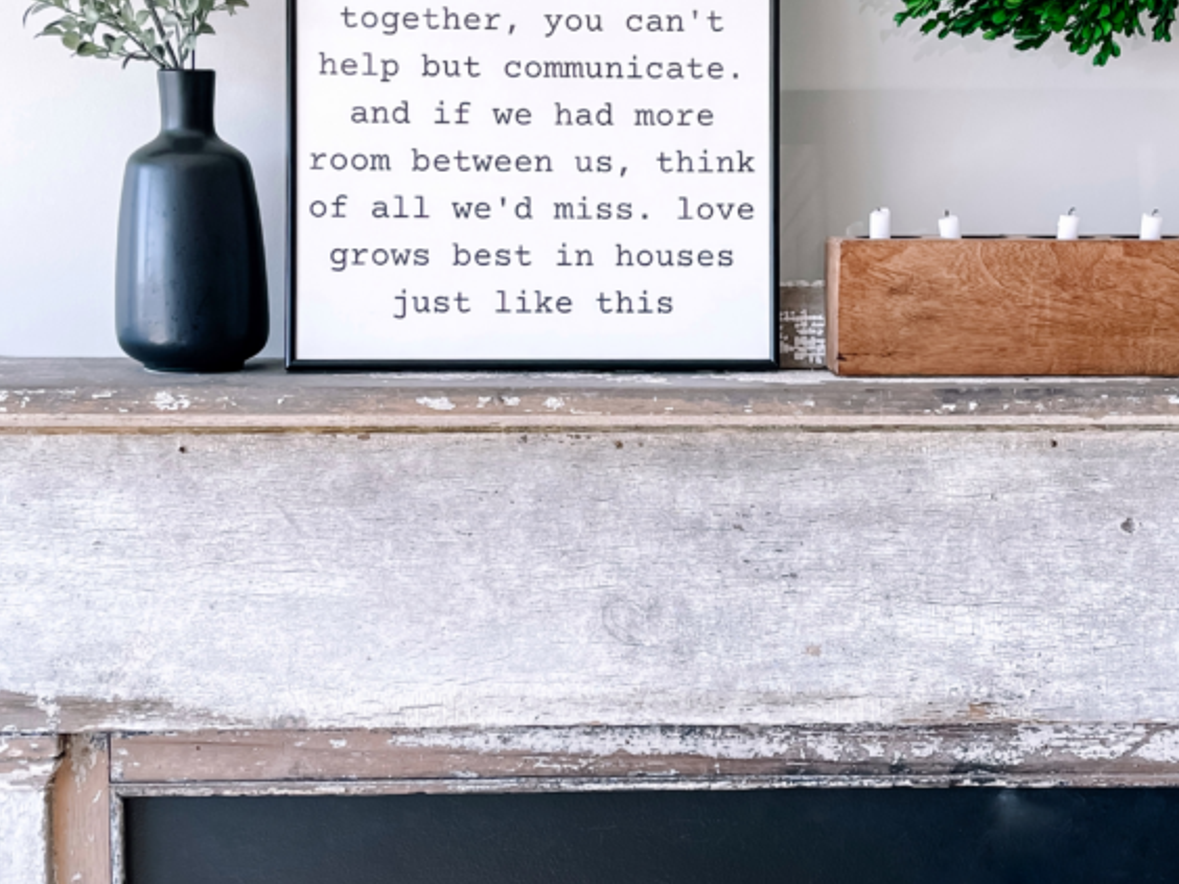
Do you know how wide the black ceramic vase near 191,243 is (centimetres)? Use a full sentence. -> The span of the black ceramic vase near 191,243 from edge to edge is 13.1 cm.
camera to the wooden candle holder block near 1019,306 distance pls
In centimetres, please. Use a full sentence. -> The camera is separated from the wooden candle holder block near 1019,306 by 154.7 cm.
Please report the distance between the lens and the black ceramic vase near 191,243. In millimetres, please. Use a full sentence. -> The distance between the lens and the black ceramic vase near 191,243 is 1544 mm.
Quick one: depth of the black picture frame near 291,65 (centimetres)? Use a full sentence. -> Measured from the camera, the black picture frame near 291,65 is 159.6 cm away.
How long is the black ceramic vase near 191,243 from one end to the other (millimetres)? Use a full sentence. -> The overall length of the black ceramic vase near 191,243 works out to 274 mm.
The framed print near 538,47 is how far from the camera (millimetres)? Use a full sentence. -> In camera coordinates, the framed print near 538,47 has a depth of 1607 mm.
